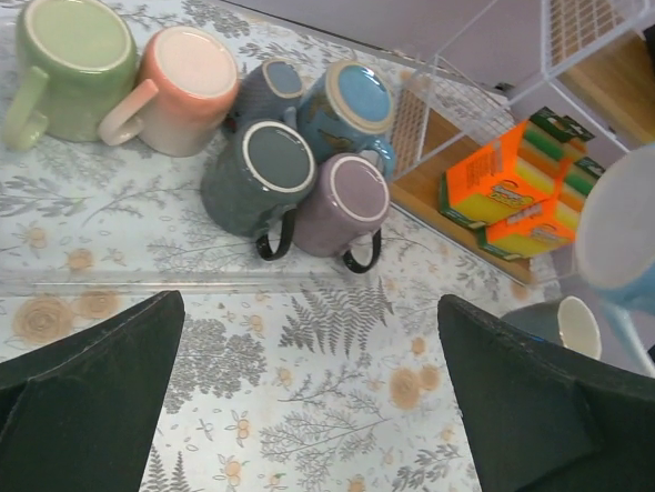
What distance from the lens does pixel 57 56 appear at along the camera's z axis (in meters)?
0.306

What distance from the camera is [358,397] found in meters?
0.461

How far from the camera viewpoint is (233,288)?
0.421 metres

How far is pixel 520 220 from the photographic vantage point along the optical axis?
56.6cm

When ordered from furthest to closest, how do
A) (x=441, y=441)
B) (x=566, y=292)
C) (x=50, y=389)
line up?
(x=566, y=292)
(x=441, y=441)
(x=50, y=389)

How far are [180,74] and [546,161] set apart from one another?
16.69 inches

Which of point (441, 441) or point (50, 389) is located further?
point (441, 441)

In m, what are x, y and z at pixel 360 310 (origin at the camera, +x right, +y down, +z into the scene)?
(0.037, 0.073, 0.496)

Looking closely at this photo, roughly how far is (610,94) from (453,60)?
37.7 cm

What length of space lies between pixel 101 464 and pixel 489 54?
82.0cm

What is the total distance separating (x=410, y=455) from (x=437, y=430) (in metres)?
0.051

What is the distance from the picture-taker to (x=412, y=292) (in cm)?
54.7

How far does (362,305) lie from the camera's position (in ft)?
1.638

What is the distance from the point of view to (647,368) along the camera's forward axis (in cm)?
22.5

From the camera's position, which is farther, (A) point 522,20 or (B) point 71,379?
(A) point 522,20

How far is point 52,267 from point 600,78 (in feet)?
1.670

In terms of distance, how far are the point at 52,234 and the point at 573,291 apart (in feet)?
2.478

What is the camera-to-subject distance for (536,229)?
1.816 ft

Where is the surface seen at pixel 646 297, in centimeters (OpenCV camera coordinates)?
(15.0, 2.4, 20.7)

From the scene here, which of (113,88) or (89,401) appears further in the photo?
(113,88)

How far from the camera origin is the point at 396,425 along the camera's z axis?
0.476 m

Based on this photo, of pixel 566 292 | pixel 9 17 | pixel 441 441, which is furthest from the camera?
pixel 566 292

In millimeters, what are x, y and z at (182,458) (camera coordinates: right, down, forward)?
(-120, 176, 353)
